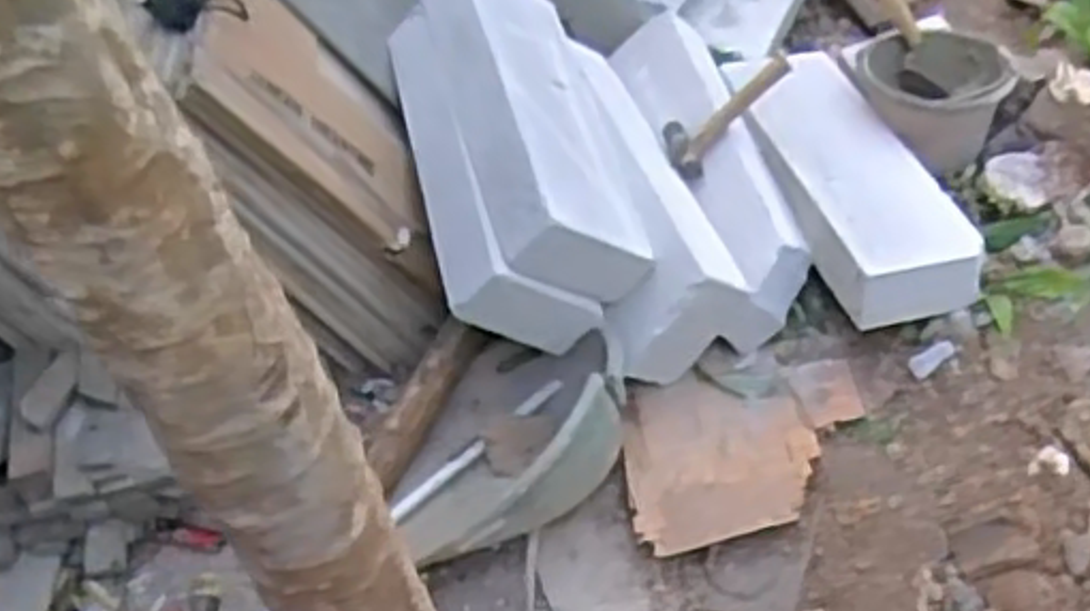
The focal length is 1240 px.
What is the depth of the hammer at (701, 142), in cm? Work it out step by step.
Opposite edges: (780, 51), (677, 172)
Physical span across the line of sight ≈ 24.1 cm
Apparent span = √((780 - 677)² + (172 - 51)²) = 159 px
Depth = focal length × physical span / apparent span = 1240 × 24.1 / 159 = 187.9 cm
